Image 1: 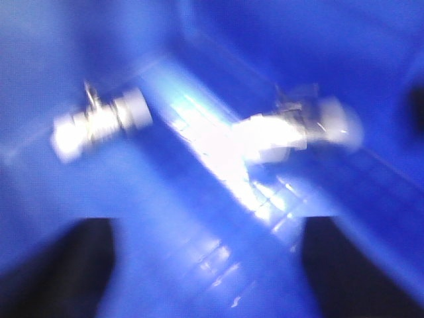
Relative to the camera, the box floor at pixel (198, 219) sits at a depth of 28.7 cm.
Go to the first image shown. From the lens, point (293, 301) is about 25.1 cm away.
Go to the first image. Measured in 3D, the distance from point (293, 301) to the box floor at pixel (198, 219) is 9.8 cm.
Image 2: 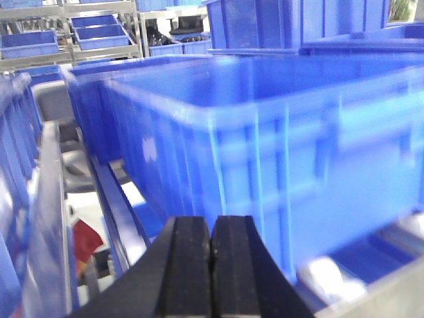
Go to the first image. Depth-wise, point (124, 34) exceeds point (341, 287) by 27.2 cm.
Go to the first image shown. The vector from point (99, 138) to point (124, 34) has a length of 11.4 cm.
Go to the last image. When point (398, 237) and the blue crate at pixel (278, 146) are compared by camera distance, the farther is point (398, 237).
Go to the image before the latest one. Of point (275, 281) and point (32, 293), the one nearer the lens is point (32, 293).
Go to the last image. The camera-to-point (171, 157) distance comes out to 31.6 cm.
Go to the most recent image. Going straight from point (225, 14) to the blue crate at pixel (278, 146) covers 88.5 cm.
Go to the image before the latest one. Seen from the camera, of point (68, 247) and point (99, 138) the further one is point (99, 138).
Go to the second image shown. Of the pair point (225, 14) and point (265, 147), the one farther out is point (225, 14).
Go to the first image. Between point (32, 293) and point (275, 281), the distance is 22.1 cm.
